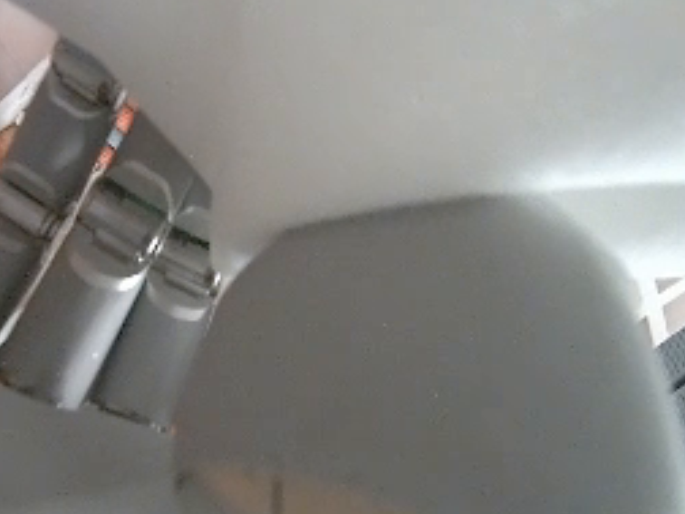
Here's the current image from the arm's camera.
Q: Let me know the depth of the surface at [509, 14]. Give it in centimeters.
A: 7.3
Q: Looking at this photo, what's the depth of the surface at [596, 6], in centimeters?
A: 7.3
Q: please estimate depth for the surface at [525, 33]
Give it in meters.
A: 0.074
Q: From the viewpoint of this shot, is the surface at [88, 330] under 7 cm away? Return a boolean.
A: False
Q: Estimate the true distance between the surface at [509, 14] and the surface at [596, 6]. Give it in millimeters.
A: 8
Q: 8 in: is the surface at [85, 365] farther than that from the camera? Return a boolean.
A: False
